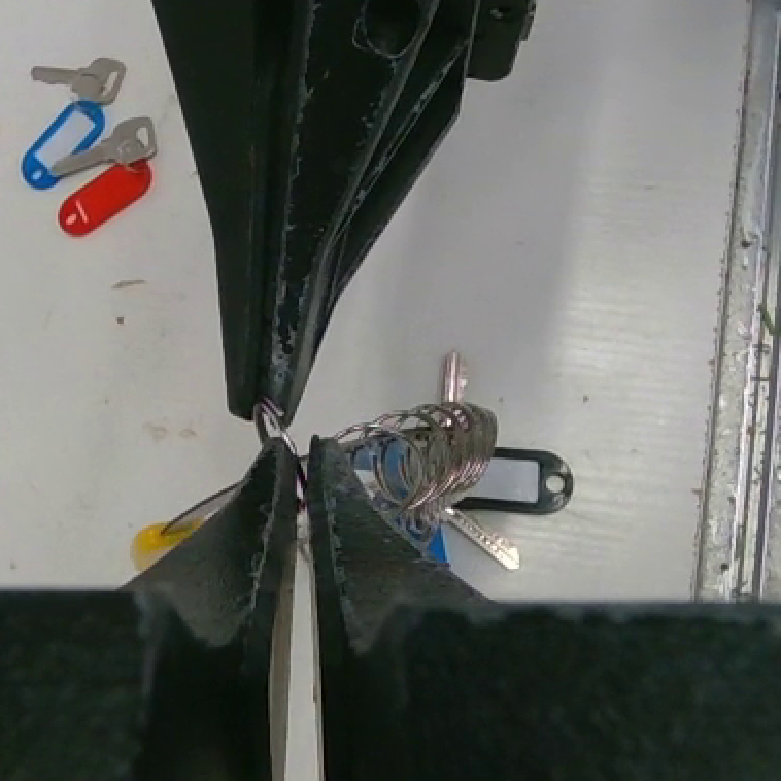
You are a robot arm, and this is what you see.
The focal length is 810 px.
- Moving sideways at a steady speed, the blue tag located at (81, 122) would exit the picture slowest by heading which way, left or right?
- right
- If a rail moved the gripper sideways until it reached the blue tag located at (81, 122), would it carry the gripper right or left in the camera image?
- left
